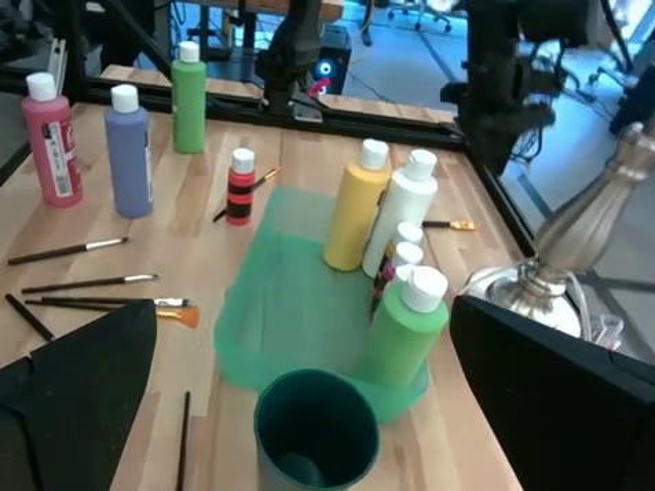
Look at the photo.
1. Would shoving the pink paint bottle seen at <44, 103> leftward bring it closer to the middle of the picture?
no
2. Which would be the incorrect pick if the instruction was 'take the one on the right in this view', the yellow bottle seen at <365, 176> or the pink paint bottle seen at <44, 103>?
the pink paint bottle
